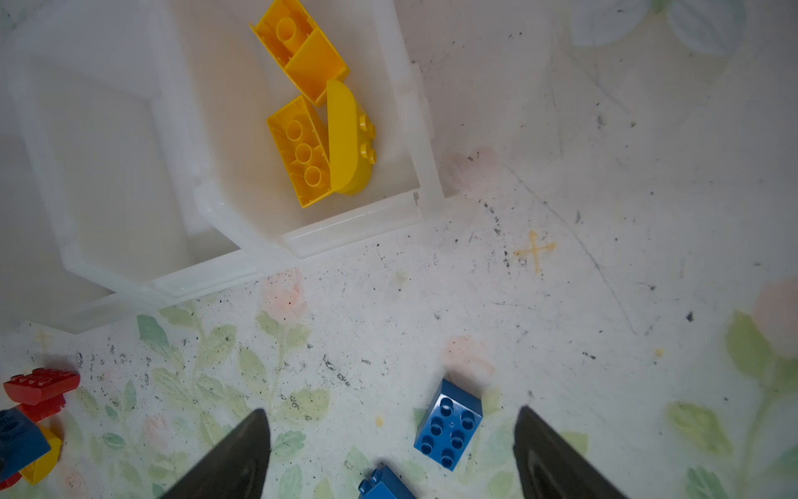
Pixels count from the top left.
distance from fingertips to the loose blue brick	12.3 cm
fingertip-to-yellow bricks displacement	left by 5.4 cm, up by 6.9 cm, forward by 15.0 cm
